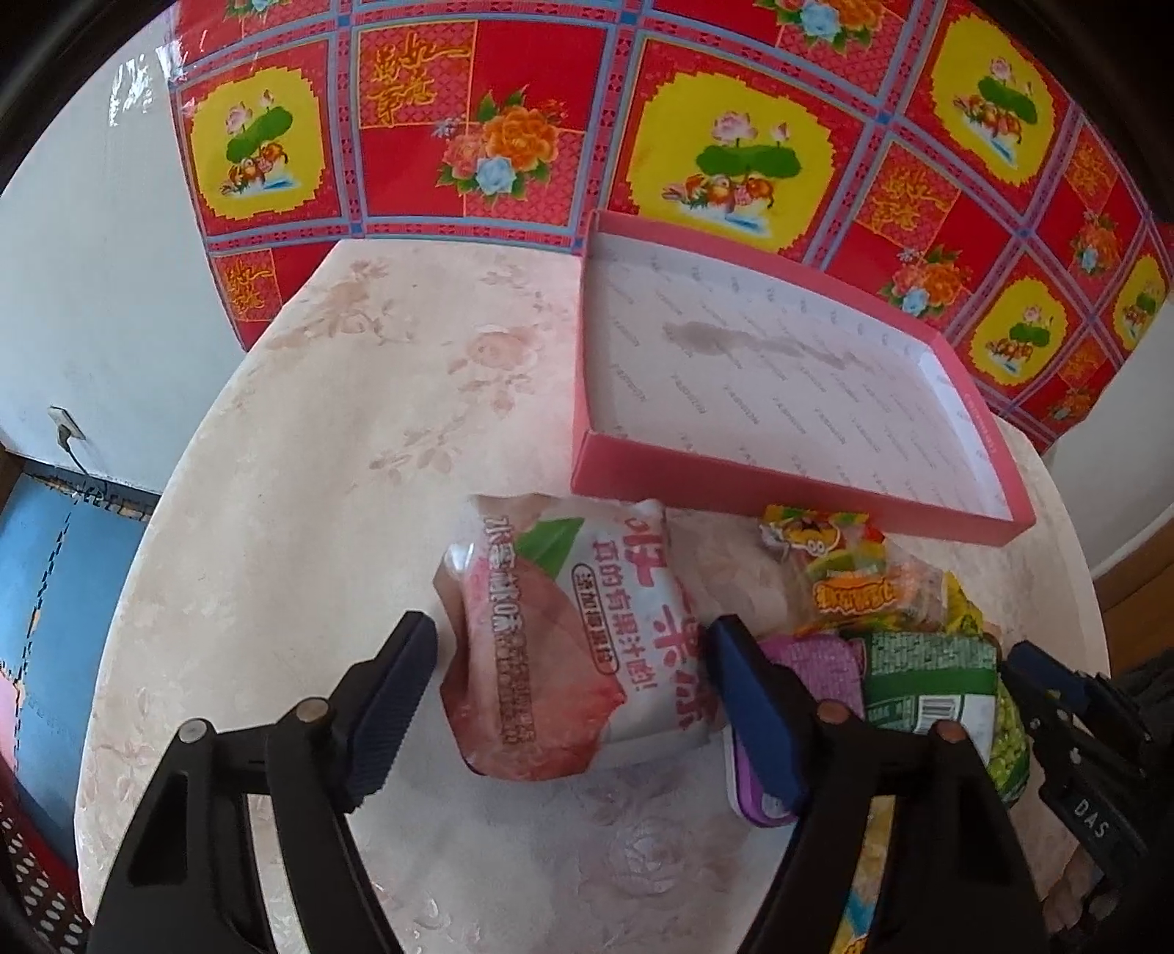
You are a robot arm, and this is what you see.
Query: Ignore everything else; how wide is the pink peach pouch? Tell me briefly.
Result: Something like 6 cm.
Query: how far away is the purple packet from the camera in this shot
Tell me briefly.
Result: It's roughly 11 cm from the lens.
